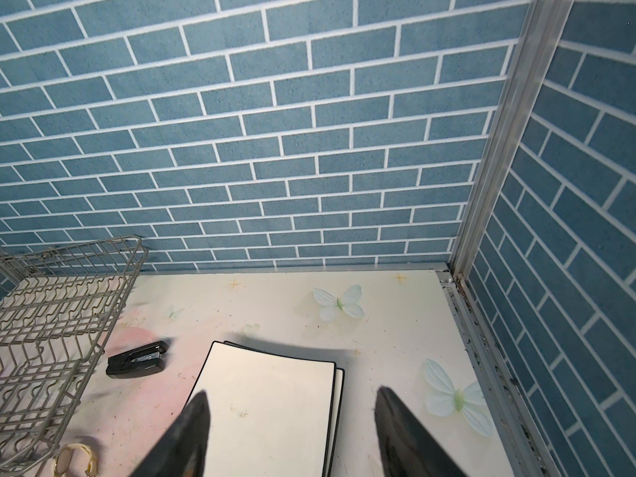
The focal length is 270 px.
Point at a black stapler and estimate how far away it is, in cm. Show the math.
Pixel: (140, 361)
Opposite edges: (106, 371), (161, 356)
Apparent span = √((161 − 106)² + (371 − 356)²) = 57 px
Real span ≈ 10.2 cm
Distance = focal length × real span / apparent span = 270 × 10.2 / 57 = 48.3 cm
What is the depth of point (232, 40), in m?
0.401
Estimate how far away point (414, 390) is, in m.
0.430
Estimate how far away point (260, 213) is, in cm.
60.1
